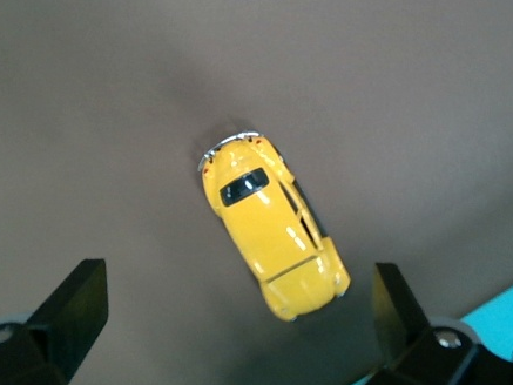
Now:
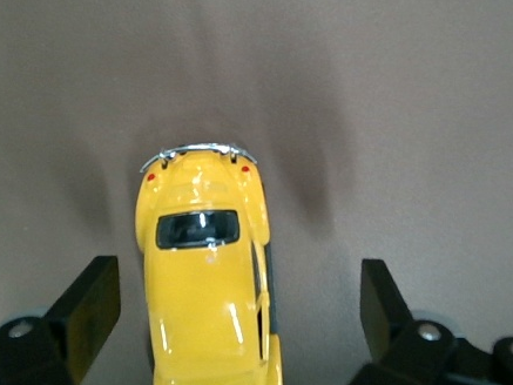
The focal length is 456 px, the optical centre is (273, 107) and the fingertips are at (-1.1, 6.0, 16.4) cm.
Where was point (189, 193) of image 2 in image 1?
[231, 169]
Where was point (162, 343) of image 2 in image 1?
[251, 259]
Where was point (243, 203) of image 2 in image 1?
[265, 162]
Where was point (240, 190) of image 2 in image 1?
[260, 155]
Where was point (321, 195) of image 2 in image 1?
[316, 139]
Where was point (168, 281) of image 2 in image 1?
[239, 222]
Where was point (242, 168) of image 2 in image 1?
[256, 142]
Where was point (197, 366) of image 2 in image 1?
[278, 263]
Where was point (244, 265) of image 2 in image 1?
[279, 196]
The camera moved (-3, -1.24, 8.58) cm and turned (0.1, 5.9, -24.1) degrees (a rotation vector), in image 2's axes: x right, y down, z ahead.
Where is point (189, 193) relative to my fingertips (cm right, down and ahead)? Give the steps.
Same point in image 1: (231, 169)
Lens distortion: small
Without the rotation = (231, 169) rotated by (-0.1, -5.9, 24.1) degrees = (162, 138)
Shift in y = 138 − 193 = -55 px
Pixels from centre = 138 − 107 = 31 px
Depth = (focal length × move down − pixels from centre × move ahead) ÷ shift = (456 × (-1.24) − 31 × 8.58) ÷ (-55) = (-565.44 − 265.98) ÷ (-55) = -831.42 ÷ (-55) = 15.1 cm
Right of the camera = (x − centre x) × depth ÷ focal length = (189 − 273) × 15.1 ÷ 456 = -2.8 cm
Down from the camera = (y − centre y) × depth ÷ focal length = (193 − 107) × 15.1 ÷ 456 = 2.8 cm
From the fingertips = (right, down, depth) − fingertips = (-2.8, 2.8, 15.1) − (-1.1, 6.0, 16.4) = (-1.7, -3.2, -1.3) cm
Between the fingers? no
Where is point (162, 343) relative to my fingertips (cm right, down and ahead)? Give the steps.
Same point in image 1: (251, 259)
Lens distortion: small
Without the rotation = (251, 259) rotated by (-0.1, -5.9, 24.1) degrees = (143, 230)
Shift in y = 230 − 343 = -113 px
Pixels from centre = 230 − 107 = 123 px
Depth = (focal length × move down − pixels from centre × move ahead) ÷ shift = (456 × (-1.24) − 123 × 8.58) ÷ (-113) = (-565.44 − 1055.34) ÷ (-113) = -1620.78 ÷ (-113) = 14.3 cm
Right of the camera = (x − centre x) × depth ÷ focal length = (162 − 273) × 14.3 ÷ 456 = -3.5 cm
Down from the camera = (y − centre y) × depth ÷ focal length = (343 − 107) × 14.3 ÷ 456 = 7.4 cm
From the fingertips = (right, down, depth) − fingertips = (-3.5, 7.4, 14.3) − (-1.1, 6.0, 16.4) = (-2.4, 1.4, -2.1) cm
Between the fingers? maybe
